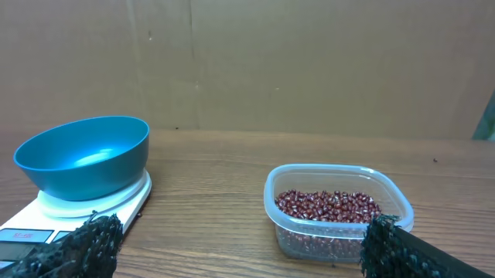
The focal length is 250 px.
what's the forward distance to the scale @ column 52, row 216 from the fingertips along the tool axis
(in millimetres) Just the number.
175
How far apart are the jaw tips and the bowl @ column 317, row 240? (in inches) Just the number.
7.6
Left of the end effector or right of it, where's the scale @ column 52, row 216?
left
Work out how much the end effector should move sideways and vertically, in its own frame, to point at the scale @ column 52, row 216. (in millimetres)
250 left, then 154 down
